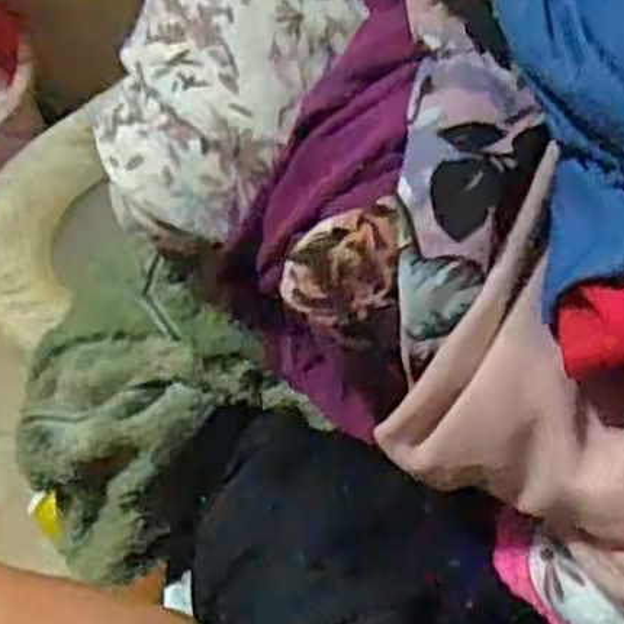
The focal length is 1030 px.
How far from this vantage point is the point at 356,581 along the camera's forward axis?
34.3cm

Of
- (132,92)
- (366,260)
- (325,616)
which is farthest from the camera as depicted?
(132,92)

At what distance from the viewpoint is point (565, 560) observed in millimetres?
333

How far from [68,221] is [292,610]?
0.782m

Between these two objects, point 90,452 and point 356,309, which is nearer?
point 356,309

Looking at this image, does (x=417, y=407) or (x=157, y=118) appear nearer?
(x=417, y=407)

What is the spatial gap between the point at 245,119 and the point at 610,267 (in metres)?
0.134

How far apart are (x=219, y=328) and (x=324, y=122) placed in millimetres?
126

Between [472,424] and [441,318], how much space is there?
0.110 feet

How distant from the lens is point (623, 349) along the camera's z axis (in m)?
0.277

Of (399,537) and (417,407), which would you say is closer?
(417,407)

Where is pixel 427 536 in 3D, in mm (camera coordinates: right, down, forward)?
(40, 77, 354)

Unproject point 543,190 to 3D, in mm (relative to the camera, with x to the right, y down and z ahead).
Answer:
(68, -35, 296)

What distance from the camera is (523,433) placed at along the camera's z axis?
0.298 m

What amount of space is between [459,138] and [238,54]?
9.2 centimetres

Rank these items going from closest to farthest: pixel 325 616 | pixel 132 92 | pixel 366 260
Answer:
1. pixel 366 260
2. pixel 325 616
3. pixel 132 92

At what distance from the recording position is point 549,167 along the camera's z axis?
298 millimetres

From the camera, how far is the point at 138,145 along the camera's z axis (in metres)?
0.367

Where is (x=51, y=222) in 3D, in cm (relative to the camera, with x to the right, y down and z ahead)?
(-25.7, -9.0, 106.9)

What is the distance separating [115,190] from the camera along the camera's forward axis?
37.3cm

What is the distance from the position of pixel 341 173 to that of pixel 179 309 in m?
0.137

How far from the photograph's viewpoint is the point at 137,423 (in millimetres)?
397

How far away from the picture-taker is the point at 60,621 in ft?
0.984
